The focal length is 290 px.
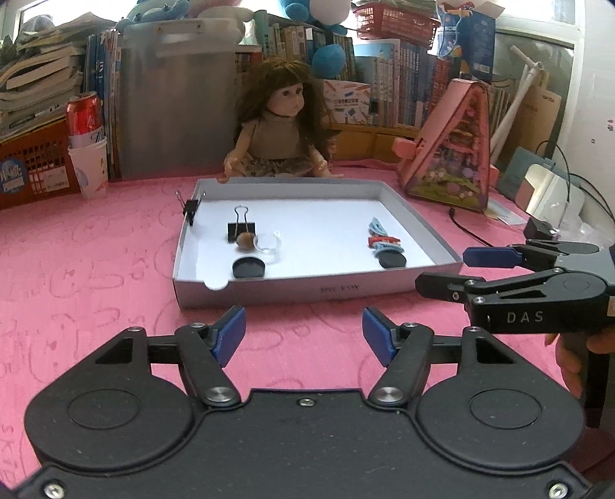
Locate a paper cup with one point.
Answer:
(90, 167)

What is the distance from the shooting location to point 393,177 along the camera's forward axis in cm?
59.5

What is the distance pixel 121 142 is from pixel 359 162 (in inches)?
19.93

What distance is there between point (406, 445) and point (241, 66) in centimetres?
57.7

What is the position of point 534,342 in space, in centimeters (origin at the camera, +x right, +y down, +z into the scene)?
(25.8, 11.5, 23.4)

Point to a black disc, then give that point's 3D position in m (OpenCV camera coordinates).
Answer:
[249,268], at (-0.058, 0.027, 0.289)

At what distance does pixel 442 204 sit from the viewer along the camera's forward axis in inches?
20.07

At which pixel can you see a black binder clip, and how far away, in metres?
(240, 228), 0.332 metres

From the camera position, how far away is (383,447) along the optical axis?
43 mm

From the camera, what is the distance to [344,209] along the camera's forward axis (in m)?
0.44

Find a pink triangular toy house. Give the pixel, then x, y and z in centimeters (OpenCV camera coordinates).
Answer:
(454,154), at (27.7, -16.5, 47.1)

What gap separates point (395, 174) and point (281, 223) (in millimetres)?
351

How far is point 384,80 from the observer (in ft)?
1.88

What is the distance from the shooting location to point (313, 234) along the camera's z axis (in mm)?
368

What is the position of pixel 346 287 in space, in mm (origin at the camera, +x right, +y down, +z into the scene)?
(37, 42, 263)

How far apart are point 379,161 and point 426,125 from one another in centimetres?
15.1

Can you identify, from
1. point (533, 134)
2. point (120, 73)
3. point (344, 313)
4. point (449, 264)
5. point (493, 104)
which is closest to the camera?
point (344, 313)

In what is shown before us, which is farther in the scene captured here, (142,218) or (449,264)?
(142,218)

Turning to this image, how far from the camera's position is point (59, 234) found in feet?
0.99

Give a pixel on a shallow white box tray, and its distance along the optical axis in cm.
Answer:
(308, 294), 25.8 cm

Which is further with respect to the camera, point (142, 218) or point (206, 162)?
point (206, 162)

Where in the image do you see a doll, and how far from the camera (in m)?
(281, 127), 0.470 m

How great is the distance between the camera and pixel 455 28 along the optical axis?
55.0 centimetres
